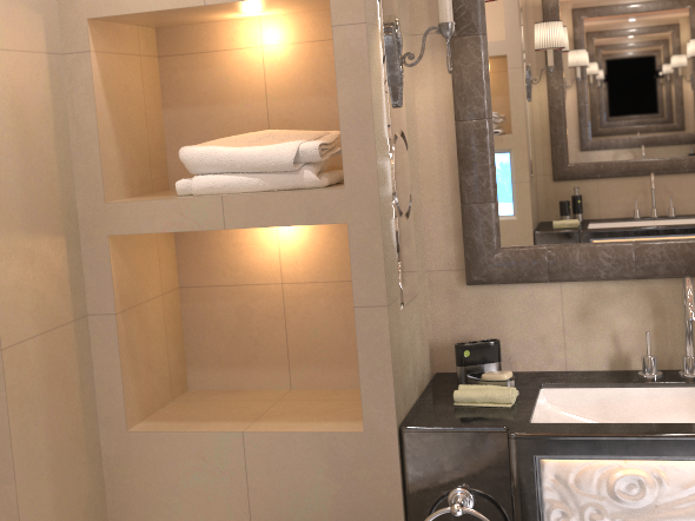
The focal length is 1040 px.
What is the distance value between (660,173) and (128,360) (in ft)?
4.66

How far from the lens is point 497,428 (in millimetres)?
2365

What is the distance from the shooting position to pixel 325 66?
272cm

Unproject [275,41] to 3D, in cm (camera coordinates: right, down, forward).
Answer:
(-19, -58, 275)

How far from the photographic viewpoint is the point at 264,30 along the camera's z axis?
108 inches

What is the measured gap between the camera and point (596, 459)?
89.7 inches

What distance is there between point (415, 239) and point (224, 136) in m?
0.59

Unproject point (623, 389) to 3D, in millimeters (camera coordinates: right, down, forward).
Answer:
(692, 322, 2642)

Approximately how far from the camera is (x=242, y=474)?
2542 millimetres

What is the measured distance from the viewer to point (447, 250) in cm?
284

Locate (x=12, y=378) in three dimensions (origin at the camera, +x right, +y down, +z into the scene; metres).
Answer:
(-0.72, 0.25, 2.27)

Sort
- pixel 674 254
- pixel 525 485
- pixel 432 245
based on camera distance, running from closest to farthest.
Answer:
1. pixel 525 485
2. pixel 674 254
3. pixel 432 245

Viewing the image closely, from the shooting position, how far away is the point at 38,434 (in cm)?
236

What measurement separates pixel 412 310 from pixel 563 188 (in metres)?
0.51

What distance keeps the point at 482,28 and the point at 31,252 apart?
4.13ft

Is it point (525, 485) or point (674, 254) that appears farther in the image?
point (674, 254)

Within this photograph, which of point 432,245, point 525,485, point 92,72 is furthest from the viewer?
point 432,245

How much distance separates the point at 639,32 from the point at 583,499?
1.15 meters

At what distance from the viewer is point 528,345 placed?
9.25 ft

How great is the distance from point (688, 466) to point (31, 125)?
5.34ft

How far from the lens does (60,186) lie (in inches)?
97.6

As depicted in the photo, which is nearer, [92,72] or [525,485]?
[525,485]

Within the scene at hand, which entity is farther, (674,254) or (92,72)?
(674,254)
